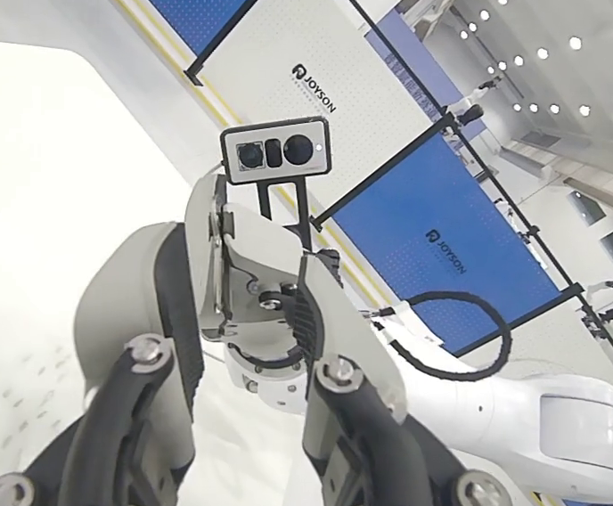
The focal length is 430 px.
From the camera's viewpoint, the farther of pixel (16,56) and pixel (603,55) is pixel (603,55).
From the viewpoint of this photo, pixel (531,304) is 3.18 m away.
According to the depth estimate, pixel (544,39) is 6.34 m from the camera.
